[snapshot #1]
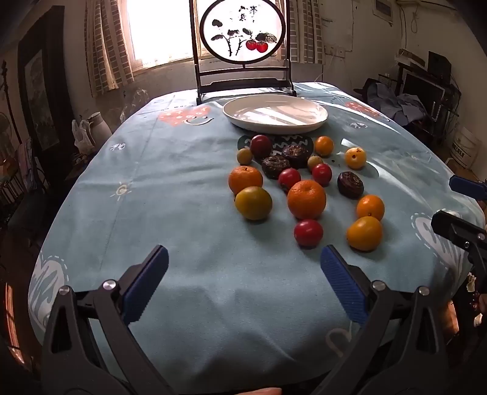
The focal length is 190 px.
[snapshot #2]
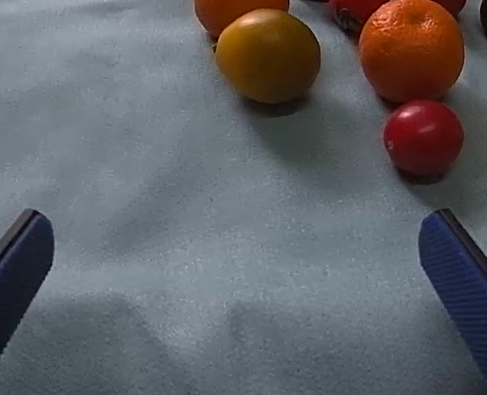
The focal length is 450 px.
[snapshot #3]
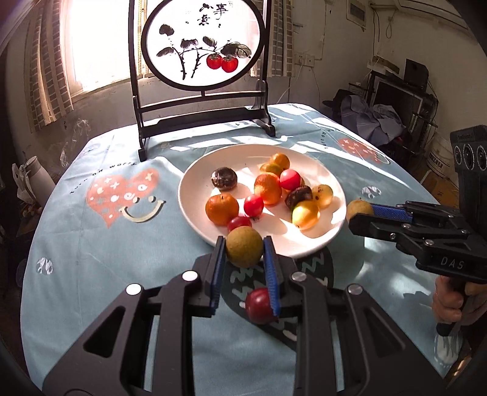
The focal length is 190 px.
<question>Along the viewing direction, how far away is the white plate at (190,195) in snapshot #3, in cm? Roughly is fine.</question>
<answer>27</answer>
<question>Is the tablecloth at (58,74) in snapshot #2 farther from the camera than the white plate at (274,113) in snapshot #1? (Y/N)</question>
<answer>N</answer>
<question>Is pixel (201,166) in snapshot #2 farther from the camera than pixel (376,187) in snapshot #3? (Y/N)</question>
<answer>N</answer>
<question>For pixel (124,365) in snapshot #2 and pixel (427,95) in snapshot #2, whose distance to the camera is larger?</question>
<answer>pixel (427,95) in snapshot #2</answer>
